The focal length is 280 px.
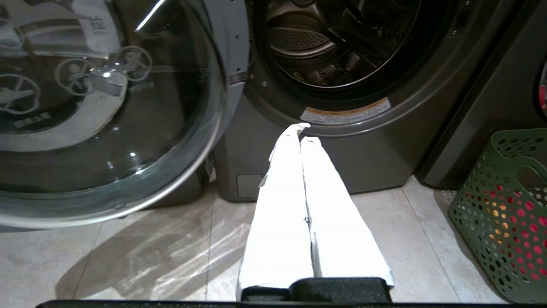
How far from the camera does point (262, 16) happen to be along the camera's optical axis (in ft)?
1.796

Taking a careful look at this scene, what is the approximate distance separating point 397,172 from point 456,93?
0.298 meters

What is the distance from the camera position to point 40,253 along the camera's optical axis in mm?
782

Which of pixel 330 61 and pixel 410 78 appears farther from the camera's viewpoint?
pixel 330 61

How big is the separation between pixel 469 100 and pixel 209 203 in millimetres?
831

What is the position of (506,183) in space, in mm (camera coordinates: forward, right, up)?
(671, 572, -65)

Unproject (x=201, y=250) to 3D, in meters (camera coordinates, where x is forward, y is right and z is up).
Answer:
(0.807, -0.207, -0.270)

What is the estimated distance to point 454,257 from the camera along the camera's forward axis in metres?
0.818

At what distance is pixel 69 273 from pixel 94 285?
0.280 ft

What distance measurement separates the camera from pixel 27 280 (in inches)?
28.67

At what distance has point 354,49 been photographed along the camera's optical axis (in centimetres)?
104.9

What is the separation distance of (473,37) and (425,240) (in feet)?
1.892

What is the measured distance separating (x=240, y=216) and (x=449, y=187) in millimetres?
739

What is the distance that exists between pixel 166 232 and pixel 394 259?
2.241 ft

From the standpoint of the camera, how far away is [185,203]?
35.93 inches

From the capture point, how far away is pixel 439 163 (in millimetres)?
910

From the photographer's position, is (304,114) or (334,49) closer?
(304,114)

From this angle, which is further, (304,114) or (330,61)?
(330,61)

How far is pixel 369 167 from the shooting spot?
863 mm

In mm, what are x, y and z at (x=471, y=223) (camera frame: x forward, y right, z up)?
(800, 578, -196)

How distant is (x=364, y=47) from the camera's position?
0.999m
